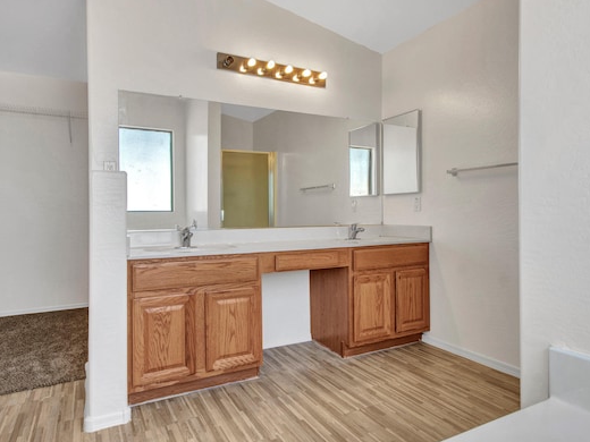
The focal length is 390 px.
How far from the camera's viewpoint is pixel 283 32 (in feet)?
9.77

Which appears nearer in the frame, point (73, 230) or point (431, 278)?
point (431, 278)

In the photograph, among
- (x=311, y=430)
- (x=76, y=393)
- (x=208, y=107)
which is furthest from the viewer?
(x=208, y=107)

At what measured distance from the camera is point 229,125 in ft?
9.24

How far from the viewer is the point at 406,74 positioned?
3.21 meters

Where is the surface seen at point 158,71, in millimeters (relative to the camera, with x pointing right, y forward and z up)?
(-904, 2526, 987)

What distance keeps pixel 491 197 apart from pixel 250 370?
191 cm

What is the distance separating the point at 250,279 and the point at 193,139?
3.54ft

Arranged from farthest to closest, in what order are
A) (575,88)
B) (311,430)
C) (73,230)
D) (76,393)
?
(73,230)
(76,393)
(311,430)
(575,88)

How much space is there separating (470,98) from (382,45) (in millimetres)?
1001

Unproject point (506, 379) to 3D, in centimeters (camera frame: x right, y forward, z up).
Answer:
(130, 246, -97)

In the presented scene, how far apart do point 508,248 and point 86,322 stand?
3.57 m

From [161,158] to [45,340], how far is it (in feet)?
6.08

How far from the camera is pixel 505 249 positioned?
8.26 ft

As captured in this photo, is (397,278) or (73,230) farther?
(73,230)

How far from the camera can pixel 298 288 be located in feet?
10.2

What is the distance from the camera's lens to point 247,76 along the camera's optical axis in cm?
286

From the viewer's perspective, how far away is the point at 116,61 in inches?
93.4

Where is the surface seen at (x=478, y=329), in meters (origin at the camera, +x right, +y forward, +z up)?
(1.25, 2.73, -0.74)

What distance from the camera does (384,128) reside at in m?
3.45

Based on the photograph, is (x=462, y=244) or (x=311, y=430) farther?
(x=462, y=244)

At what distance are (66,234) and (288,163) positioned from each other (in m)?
2.59

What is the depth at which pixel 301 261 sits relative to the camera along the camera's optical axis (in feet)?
8.50
